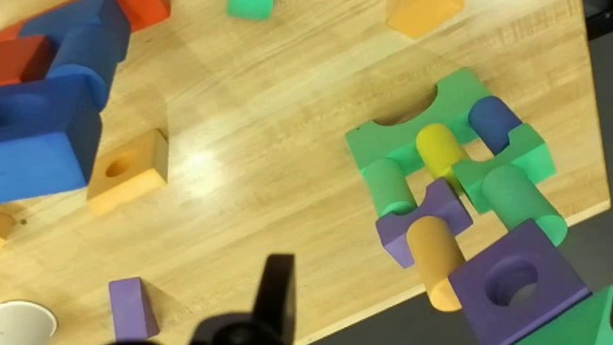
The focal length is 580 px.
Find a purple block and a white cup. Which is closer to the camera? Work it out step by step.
Purple block: pixel (520, 261), depth ≈ 39.6 cm
White cup: pixel (21, 323), depth ≈ 67.2 cm
Compare the depths: 39.6 < 67.2
Closer: purple block
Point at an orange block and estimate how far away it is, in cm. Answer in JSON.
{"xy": [431, 2], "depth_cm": 53.8}
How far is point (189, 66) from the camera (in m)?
0.57
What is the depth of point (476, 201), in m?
0.49
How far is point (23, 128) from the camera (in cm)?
30.3
